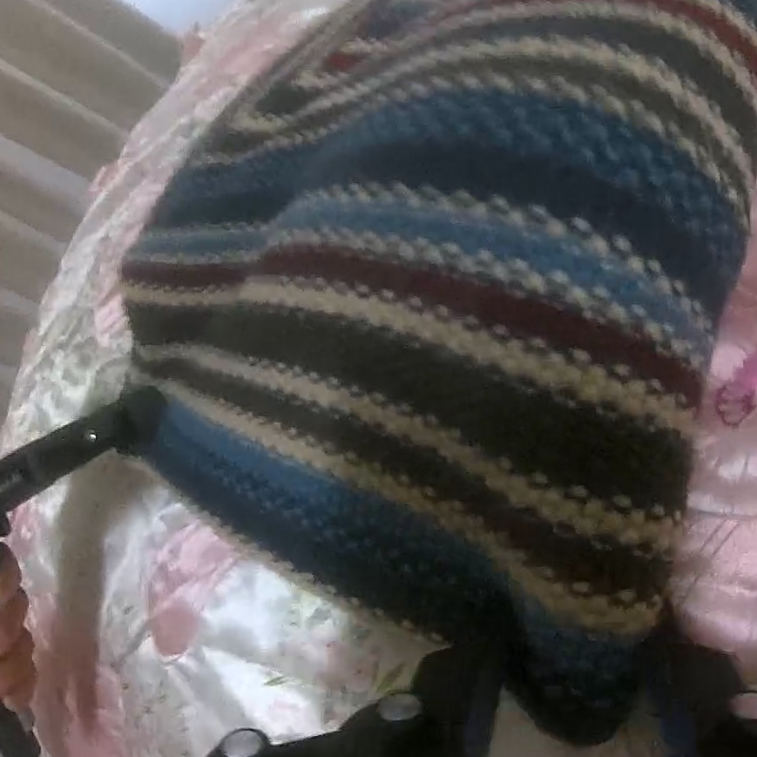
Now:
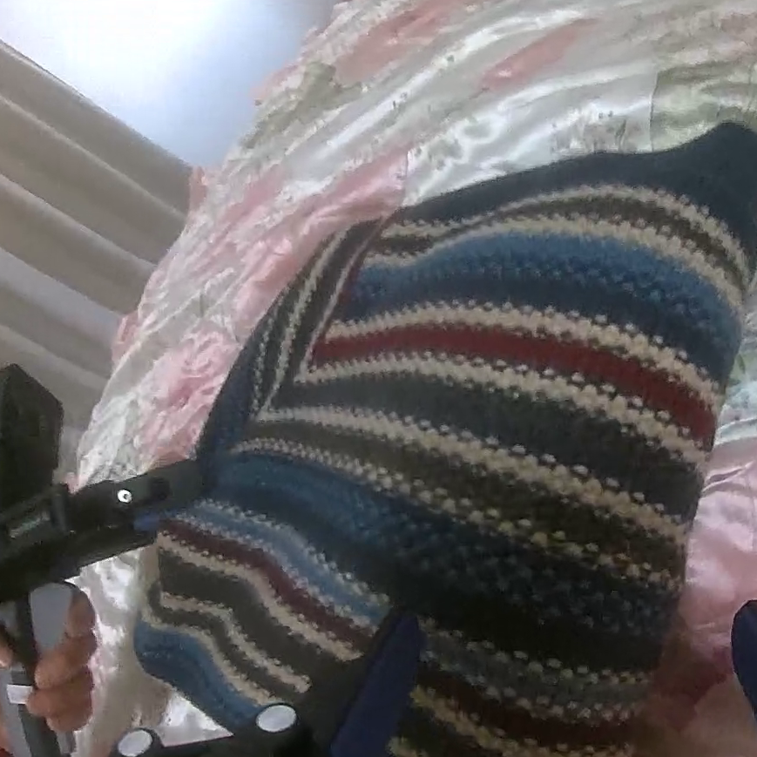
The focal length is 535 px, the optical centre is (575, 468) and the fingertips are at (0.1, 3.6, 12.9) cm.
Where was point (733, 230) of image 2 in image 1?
out of view
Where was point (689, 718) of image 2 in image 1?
[748, 408]
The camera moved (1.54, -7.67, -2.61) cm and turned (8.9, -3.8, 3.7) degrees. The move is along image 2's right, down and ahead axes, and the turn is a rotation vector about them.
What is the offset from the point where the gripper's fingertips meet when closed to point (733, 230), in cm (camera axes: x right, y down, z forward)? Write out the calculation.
In image 1: out of view, so can't triangulate
Depth ≈ 15.5 cm
Right of the camera ≈ 5.1 cm
Down from the camera ≈ -7.7 cm
From the fingertips = (right, down, depth) − fingertips = (5.1, -7.7, 15.5) − (0.1, 3.6, 12.9) = (5.0, -11.3, 2.6) cm
If I closed now, would that point be between the fingertips? no
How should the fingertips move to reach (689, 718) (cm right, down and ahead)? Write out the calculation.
In image 1: (748, 408)
Lens distortion: too large to triangulate
Depth ≈ 15.3 cm
Right of the camera ≈ 3.6 cm
Down from the camera ≈ 7.9 cm
From the fingertips = (right, down, depth) − fingertips = (3.6, 7.9, 15.3) − (0.1, 3.6, 12.9) = (3.5, 4.3, 2.4) cm
If I closed now, would that point be between the fingertips? no
